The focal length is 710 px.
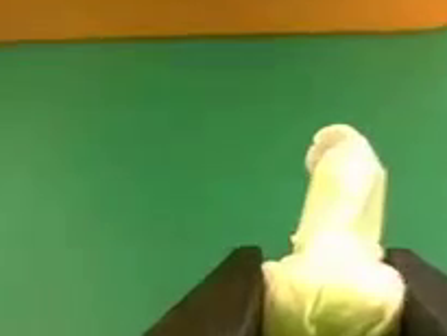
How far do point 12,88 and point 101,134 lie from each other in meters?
0.028

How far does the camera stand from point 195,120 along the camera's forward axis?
0.625 feet

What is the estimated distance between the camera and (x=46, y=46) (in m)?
0.201

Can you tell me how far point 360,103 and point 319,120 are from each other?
1.5 cm

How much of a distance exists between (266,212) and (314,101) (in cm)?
4.0

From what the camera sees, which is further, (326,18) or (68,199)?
(326,18)

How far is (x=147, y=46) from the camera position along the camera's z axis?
0.672 ft

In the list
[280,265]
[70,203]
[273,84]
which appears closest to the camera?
[280,265]

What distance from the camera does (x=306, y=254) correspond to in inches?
3.81

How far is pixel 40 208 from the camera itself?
0.560 ft

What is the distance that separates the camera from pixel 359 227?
10.2 cm

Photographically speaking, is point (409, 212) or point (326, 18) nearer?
point (409, 212)

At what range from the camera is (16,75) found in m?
0.194

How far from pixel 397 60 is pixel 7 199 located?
0.119 metres

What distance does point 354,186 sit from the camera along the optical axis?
0.349ft

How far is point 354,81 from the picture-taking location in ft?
0.671

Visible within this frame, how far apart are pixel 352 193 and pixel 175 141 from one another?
0.287 feet

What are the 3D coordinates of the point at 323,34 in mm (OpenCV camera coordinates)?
(31, -41, 214)

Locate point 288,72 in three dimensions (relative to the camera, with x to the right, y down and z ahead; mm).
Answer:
(19, -27, 204)

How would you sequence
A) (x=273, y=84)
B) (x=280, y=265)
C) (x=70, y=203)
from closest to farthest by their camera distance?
(x=280, y=265) < (x=70, y=203) < (x=273, y=84)

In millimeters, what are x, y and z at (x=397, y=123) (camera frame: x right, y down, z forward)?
(49, -13, 197)

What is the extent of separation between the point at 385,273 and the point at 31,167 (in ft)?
0.362

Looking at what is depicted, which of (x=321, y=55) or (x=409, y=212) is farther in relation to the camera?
(x=321, y=55)
